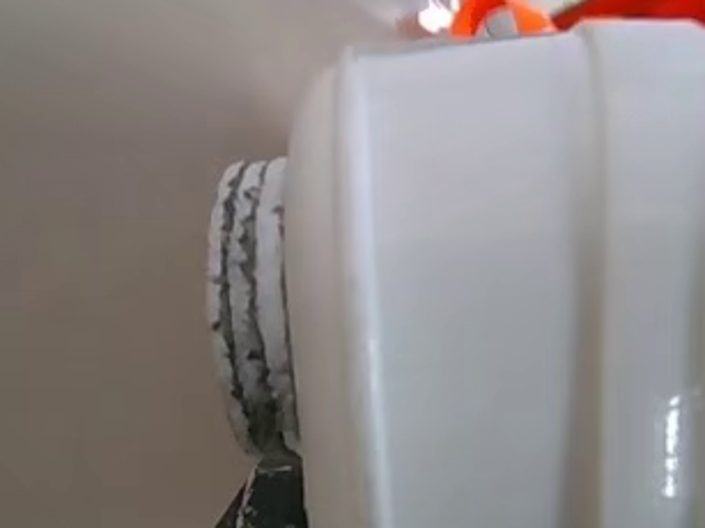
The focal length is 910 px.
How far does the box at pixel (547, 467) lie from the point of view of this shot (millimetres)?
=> That's 56 millimetres.
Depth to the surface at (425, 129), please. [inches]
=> 2.4 inches, roughly.
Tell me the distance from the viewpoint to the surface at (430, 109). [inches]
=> Around 2.5 inches.
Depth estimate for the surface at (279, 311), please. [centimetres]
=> The camera is 7.0 centimetres from the surface at (279, 311).
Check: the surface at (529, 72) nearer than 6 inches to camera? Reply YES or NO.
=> YES
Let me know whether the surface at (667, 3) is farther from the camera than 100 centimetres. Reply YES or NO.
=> NO
